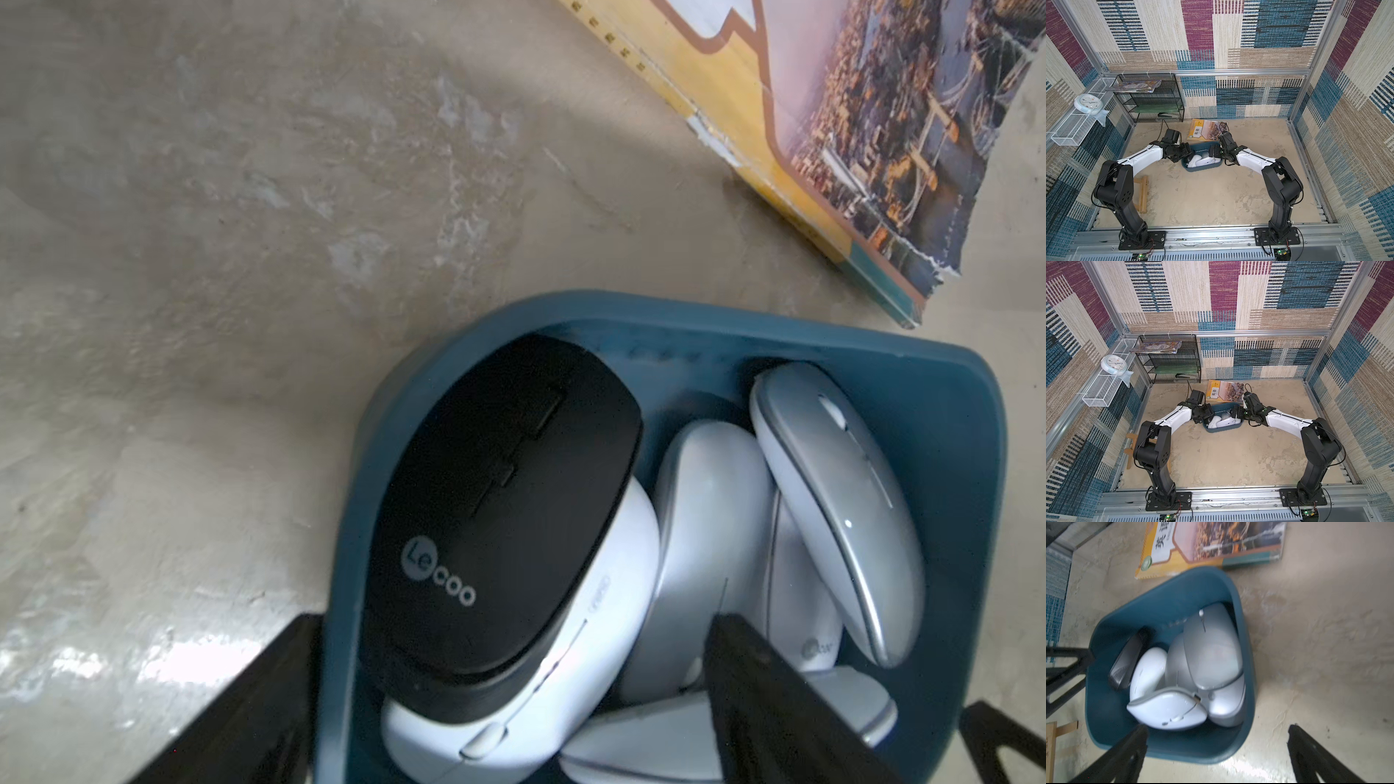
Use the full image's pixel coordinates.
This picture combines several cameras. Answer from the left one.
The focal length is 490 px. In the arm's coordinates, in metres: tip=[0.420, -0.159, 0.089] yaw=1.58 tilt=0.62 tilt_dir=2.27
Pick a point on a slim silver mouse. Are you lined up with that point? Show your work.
Slim silver mouse: at (835, 510)
Going straight down, the gripper lands at: (491, 596)
Gap right in the image ≈ 0.117 m
Gap up in the image ≈ -0.001 m
Image right, in the arm's axes = (cos(yaw), sin(yaw)) = (cos(1.58), sin(1.58)) = (-0.009, 1.000)
Image up, in the arm's axes = (-sin(yaw), cos(yaw)) = (-1.000, -0.009)
Move = gap right × image right + gap up × image up = 0.117 × (-0.009, 1.000) + (-0.001) × (-1.000, -0.009) = (0.000, 0.117) m
New position = tip + move = (0.420, -0.159) + (0.000, 0.117) = (0.420, -0.042) m
Distance to move = √(0.000² + 0.117²) = 0.117 m
Lined up (within 0.02 m)? 0.117 ≥ 0.02, so no
